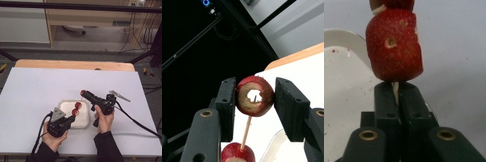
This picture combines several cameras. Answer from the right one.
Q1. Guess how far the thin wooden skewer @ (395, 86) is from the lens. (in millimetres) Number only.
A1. 97

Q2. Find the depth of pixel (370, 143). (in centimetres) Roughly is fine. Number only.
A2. 7

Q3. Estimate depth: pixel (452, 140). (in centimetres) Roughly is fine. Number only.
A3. 7

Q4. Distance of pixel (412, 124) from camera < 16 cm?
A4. yes

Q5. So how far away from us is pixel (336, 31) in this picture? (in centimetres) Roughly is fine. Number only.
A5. 22

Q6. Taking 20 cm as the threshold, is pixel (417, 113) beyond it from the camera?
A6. no

